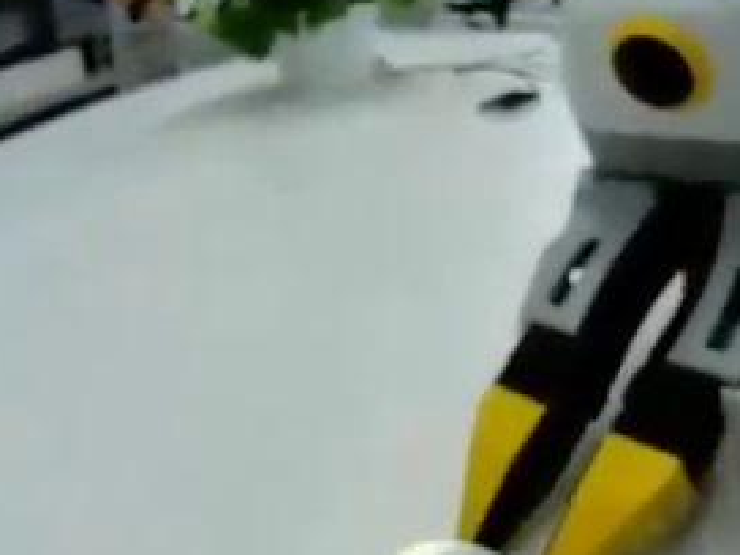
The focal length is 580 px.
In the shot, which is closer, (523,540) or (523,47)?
(523,540)

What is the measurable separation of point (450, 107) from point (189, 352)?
0.489 meters

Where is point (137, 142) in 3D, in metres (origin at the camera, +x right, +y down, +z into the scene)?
(-0.282, -0.164, 0.647)

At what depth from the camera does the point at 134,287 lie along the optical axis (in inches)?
12.22

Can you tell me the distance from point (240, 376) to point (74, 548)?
0.098m

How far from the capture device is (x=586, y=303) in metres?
0.156

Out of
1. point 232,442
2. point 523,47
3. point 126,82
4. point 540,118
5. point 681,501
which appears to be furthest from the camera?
point 126,82

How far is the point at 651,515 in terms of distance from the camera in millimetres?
114

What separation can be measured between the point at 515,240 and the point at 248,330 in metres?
0.156

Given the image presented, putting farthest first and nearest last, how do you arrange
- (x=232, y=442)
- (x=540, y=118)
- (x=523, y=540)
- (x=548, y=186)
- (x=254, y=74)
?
(x=254, y=74)
(x=540, y=118)
(x=548, y=186)
(x=232, y=442)
(x=523, y=540)

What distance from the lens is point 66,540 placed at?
0.514 ft

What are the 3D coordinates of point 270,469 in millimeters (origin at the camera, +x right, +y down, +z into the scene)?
(-34, 63, 182)

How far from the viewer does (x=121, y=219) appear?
1.354ft

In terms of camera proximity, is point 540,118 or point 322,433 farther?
point 540,118

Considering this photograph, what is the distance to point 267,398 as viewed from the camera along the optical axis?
0.708ft

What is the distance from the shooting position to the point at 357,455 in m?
0.185

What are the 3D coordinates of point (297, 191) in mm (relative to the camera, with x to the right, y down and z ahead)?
(-53, -63, 421)

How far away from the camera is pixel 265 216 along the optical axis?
0.384 metres

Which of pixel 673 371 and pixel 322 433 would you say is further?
pixel 322 433

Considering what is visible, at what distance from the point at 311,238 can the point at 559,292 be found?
0.668 ft

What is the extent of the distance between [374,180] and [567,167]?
0.497 ft

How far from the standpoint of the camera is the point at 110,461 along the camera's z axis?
189mm

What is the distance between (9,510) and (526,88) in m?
0.735
